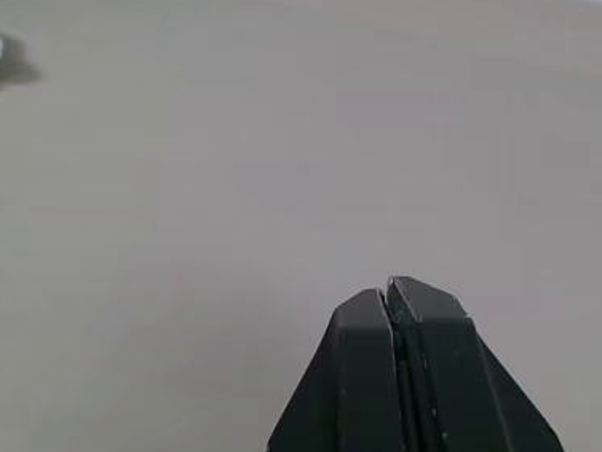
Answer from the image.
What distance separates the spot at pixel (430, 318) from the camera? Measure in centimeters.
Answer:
I'd estimate 7.5 centimeters.
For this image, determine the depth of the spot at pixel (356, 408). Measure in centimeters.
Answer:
Roughly 6.4 centimeters.
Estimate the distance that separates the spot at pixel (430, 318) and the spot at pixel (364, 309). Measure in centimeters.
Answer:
Approximately 1.0 centimeters.
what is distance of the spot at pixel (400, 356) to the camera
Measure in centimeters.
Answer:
Close to 7.3 centimeters.
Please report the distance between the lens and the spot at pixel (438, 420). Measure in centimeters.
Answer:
It's about 6.2 centimeters away.
